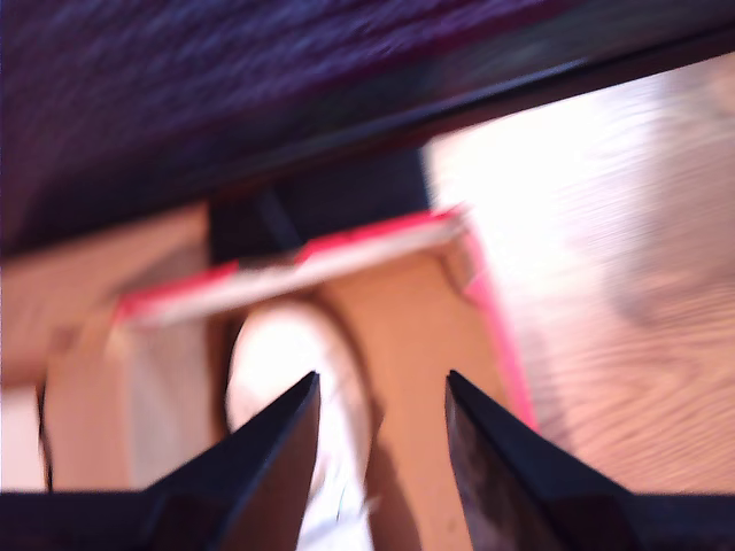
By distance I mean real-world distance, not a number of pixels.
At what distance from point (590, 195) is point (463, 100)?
0.148 meters

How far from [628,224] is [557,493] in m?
0.296

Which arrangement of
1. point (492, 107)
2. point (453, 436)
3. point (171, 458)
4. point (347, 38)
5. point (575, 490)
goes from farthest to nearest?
point (171, 458), point (492, 107), point (347, 38), point (453, 436), point (575, 490)

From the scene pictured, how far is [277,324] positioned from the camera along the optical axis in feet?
1.119

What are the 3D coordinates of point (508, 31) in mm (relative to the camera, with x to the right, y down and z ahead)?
(51, -93, 200)

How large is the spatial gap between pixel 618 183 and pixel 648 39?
0.445 feet

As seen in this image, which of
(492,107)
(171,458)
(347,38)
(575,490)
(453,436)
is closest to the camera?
(575,490)

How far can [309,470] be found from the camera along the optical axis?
11.6cm

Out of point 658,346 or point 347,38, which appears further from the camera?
point 658,346

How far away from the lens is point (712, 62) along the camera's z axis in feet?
1.093

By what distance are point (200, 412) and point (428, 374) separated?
153 millimetres

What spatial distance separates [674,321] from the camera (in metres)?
0.318

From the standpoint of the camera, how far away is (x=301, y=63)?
0.662 feet

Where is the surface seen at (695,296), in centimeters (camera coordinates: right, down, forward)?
(19.3, 1.3, 31.7)

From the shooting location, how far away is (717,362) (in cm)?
30.8

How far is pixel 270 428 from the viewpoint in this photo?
9.9 centimetres

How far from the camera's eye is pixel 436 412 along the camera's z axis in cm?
35.1

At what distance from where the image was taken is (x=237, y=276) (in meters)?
0.285

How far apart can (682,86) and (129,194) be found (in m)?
0.341

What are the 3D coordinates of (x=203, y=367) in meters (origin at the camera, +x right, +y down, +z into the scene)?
(-0.117, 0.064, 0.360)

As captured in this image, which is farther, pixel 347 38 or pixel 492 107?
pixel 492 107

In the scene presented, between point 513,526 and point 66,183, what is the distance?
10.21 inches

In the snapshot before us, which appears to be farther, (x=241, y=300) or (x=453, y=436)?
(x=241, y=300)
